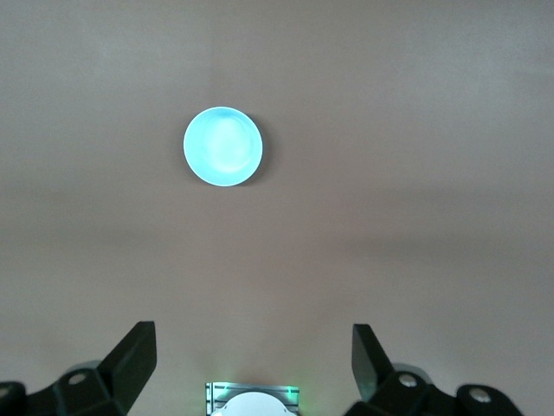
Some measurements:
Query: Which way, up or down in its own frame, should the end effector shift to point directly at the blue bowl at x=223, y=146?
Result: Up
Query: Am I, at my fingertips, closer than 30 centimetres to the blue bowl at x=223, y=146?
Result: No
